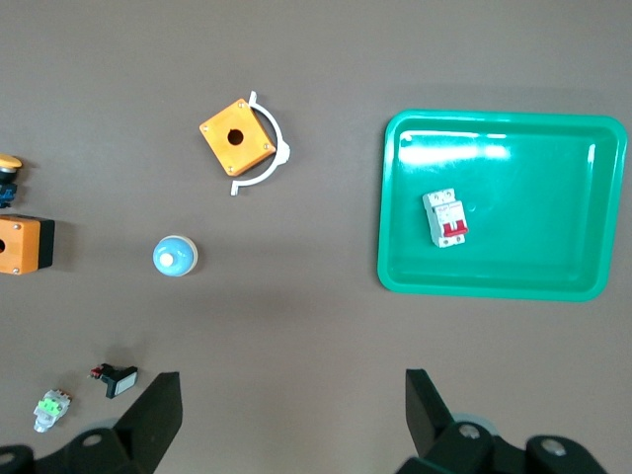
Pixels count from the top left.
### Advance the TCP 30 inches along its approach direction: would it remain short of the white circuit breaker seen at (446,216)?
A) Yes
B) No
B

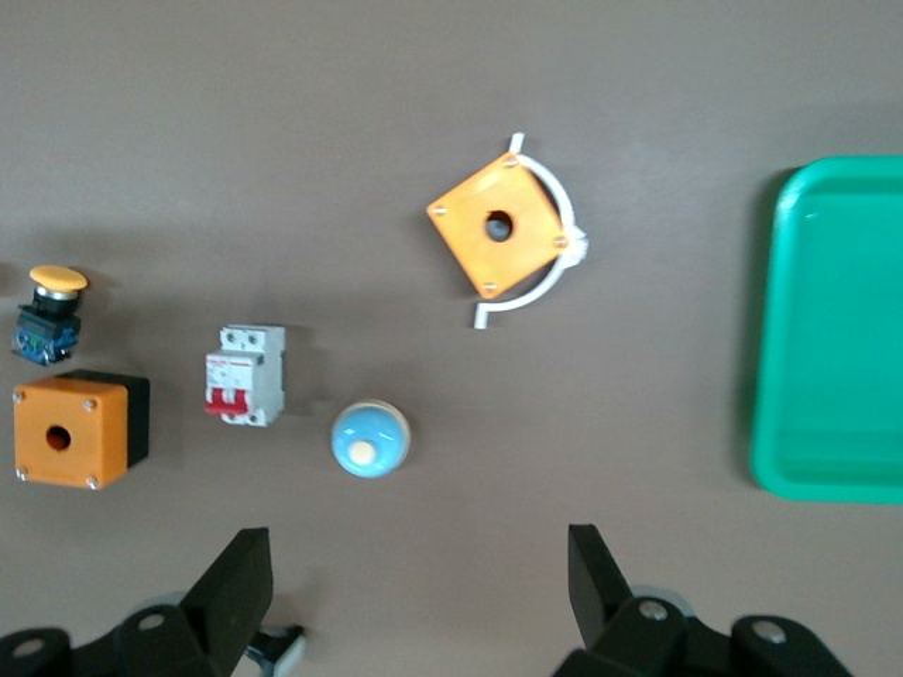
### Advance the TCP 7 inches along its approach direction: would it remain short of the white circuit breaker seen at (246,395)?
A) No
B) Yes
B

